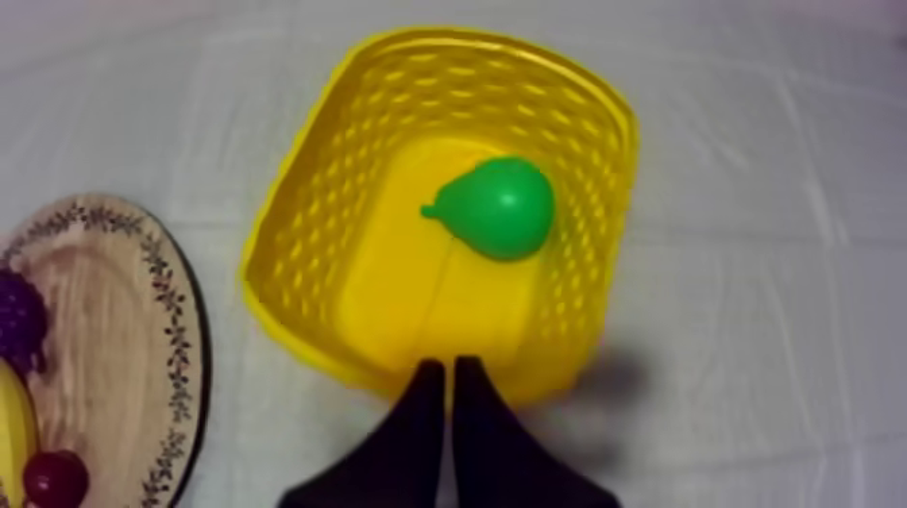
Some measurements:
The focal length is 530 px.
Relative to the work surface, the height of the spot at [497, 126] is 2.3 centimeters.
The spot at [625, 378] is 0.0 centimeters above the work surface.
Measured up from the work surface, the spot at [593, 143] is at 5.9 centimeters.
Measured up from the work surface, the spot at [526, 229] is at 3.7 centimeters.
